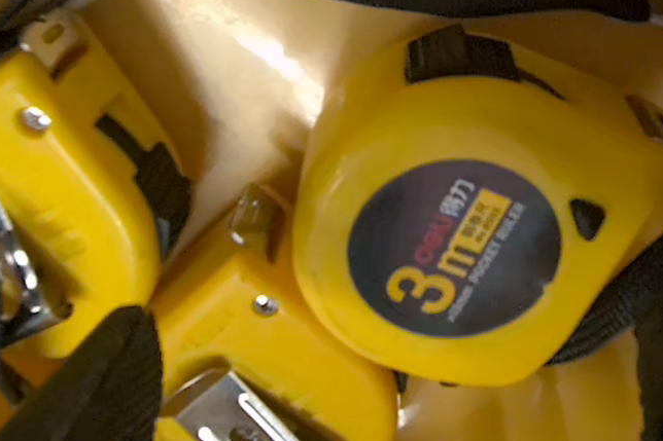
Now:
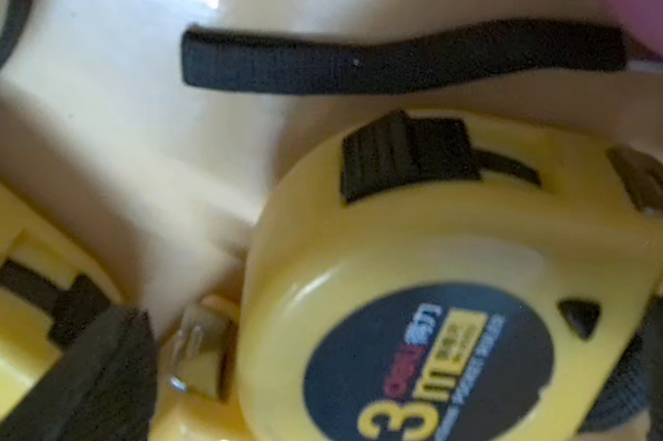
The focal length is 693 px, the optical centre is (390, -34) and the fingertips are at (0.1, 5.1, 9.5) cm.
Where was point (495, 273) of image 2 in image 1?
[523, 163]
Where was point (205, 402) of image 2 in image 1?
[257, 259]
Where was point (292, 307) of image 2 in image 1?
[350, 168]
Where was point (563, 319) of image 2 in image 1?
[573, 217]
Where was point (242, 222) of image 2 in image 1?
[300, 123]
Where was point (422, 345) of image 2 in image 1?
[453, 218]
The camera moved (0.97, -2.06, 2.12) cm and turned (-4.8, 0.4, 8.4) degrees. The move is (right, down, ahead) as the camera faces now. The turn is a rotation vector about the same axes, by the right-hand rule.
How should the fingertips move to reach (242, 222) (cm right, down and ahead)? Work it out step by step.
Match in image 1: (300, 123)
Lens distortion: small
Corrected for the turn = (300, 123) rotated by (4.8, -0.4, -8.4) degrees = (316, 75)
Disparity in y = 75 − 222 = -147 px
Pixels from centre = 75 − (-34) = 109 px
Depth = (focal length × move down − pixels from centre × move ahead) ÷ disparity = (693 × (-2.06) − 109 × 2.12) ÷ (-147) = (-1427.58 − 231.08) ÷ (-147) = -1658.66 ÷ (-147) = 11.3 cm
Right of the camera ≈ -2.4 cm
Down from the camera ≈ 3.9 cm
From the fingertips = (right, down, depth) − fingertips = (-2.4, 3.9, 11.3) − (0.1, 5.1, 9.5) = (-2.5, -1.2, 1.8) cm
Between the fingers? no
